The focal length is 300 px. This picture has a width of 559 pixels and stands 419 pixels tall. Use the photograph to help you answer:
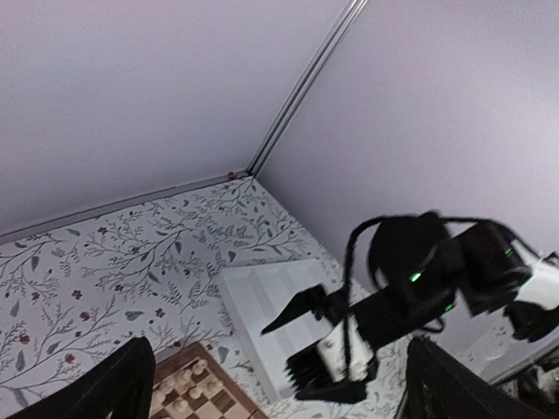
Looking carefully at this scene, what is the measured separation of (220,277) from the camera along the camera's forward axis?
54.8 centimetres

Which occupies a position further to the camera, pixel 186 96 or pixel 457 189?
pixel 457 189

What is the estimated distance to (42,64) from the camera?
0.905 ft

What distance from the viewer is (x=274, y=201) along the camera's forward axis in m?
0.87

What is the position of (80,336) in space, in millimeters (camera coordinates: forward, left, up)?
(356, 292, -188)

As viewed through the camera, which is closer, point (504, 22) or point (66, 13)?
point (66, 13)

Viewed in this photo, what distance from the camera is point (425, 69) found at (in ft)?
2.02

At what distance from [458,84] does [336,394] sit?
0.68 metres

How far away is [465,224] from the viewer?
2.124ft

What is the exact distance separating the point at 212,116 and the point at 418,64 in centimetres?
50.3

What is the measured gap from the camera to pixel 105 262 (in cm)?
46.7

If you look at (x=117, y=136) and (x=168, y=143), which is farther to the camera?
(x=168, y=143)

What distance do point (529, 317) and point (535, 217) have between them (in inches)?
13.09

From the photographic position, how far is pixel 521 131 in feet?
1.73

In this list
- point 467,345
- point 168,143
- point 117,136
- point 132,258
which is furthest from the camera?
point 467,345

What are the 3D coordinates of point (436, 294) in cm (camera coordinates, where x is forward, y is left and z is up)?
(24.1, -14.0, -7.7)

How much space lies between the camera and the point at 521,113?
0.52 meters

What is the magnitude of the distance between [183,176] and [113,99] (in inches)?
12.84

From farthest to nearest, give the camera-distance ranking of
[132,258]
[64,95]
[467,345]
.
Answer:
[467,345]
[132,258]
[64,95]

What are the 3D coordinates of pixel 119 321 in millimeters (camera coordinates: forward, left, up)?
(411, 250, -176)

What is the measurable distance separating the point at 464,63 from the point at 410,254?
1.975 ft

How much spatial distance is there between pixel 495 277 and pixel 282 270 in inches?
18.71

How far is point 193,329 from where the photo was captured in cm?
47.2
